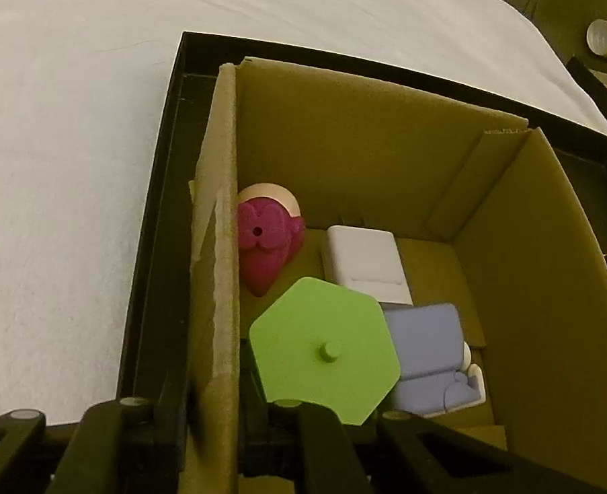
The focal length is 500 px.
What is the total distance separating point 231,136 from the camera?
0.156 m

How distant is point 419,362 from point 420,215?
0.331 feet

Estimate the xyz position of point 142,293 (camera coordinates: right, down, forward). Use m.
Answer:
(-0.070, 0.021, 0.211)

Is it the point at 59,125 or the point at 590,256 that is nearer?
the point at 590,256

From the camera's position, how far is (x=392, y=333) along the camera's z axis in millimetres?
189

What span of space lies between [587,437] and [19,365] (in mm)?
245

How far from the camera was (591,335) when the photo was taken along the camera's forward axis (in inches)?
7.15

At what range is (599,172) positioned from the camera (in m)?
0.424

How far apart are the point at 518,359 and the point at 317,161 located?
136mm

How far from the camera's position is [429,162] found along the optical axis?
23.9cm

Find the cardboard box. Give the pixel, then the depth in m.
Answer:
(548, 295), 0.211 m

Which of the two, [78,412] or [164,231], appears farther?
[164,231]

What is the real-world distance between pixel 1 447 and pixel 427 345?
0.523 ft

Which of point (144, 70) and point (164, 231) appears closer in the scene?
point (164, 231)

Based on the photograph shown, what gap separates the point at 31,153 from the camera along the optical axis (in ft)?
0.835

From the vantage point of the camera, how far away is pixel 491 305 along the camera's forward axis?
24.9cm

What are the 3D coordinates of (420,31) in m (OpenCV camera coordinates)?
(0.124, -0.214, 0.464)

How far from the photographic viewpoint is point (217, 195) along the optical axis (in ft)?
0.486
